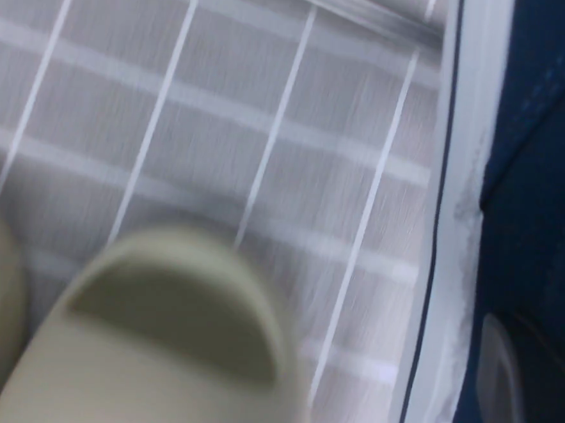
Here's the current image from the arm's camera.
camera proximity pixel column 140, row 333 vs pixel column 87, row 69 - Pixel column 140, row 333.
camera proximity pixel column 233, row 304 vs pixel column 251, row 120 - Pixel column 233, row 304.
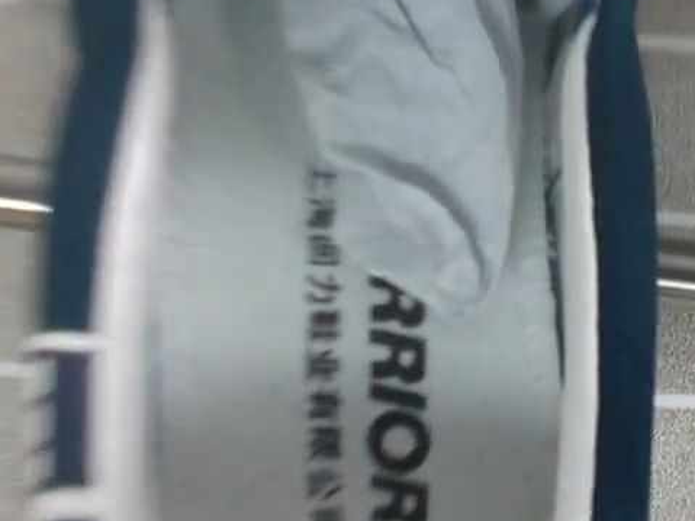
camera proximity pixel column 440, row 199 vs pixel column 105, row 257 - Pixel column 105, row 257.
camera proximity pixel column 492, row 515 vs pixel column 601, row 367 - Pixel column 601, row 367.
